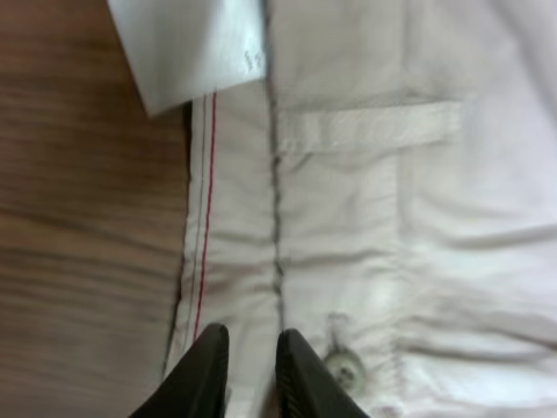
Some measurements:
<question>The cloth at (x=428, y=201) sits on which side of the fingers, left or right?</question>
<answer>Right</answer>
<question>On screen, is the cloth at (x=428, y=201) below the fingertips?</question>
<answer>No</answer>
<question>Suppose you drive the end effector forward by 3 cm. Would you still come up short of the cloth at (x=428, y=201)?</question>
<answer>Yes</answer>
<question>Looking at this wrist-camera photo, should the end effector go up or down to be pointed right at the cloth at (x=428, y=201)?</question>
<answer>Up</answer>
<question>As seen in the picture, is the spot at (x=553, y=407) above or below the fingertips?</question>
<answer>Below</answer>
